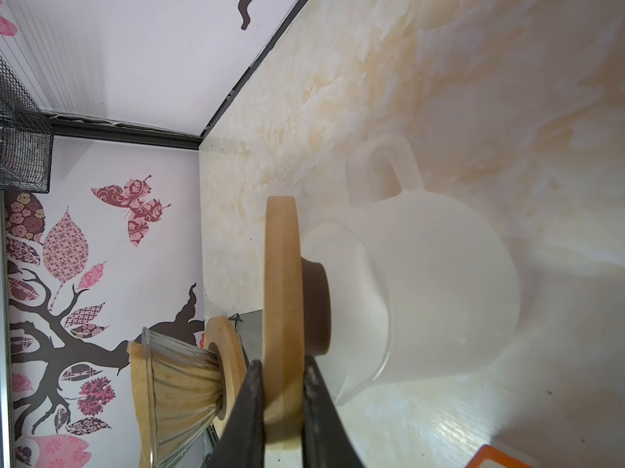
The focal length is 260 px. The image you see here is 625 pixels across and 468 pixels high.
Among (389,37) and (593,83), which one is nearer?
(593,83)

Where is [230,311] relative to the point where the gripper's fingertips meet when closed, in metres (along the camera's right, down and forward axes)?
(-0.159, 0.103, 0.436)

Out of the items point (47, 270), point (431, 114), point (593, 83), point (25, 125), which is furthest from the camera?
point (47, 270)

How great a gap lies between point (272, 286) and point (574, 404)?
0.497 ft

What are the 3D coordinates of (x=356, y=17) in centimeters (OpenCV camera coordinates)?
(3.7, -17.5, 22.4)

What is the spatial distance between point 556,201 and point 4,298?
88.8 centimetres

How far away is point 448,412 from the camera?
7.18 inches

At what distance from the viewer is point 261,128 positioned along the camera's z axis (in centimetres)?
38.1

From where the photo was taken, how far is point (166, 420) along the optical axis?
0.563 ft

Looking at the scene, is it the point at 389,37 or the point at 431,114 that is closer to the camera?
the point at 431,114

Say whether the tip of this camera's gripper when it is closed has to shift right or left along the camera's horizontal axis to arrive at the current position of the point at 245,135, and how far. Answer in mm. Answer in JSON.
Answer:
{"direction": "left", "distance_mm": 102}

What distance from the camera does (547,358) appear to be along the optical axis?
142mm

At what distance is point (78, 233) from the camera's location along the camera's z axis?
60.0 centimetres

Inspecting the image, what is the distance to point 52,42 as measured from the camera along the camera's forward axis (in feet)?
1.167

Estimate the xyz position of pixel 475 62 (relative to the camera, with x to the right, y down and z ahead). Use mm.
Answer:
(92, -91, 157)

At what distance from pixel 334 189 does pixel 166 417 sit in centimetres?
21.5

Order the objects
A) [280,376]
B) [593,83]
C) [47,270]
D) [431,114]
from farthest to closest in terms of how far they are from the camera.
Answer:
1. [47,270]
2. [431,114]
3. [593,83]
4. [280,376]

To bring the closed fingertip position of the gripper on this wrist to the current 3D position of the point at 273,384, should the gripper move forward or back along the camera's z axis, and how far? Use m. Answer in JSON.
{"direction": "back", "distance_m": 0.023}

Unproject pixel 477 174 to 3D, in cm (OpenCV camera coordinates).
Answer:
(9.3, -3.2, 16.0)

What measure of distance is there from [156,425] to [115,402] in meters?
0.714

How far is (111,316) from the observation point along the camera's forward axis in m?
0.647

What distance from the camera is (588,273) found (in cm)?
12.9

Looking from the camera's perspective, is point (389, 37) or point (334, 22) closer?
point (389, 37)

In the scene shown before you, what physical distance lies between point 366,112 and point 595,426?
20.9 cm

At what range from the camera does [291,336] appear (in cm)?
7.6

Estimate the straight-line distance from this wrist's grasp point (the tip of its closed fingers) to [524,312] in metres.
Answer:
0.130

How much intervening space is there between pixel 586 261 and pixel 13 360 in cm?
93.4
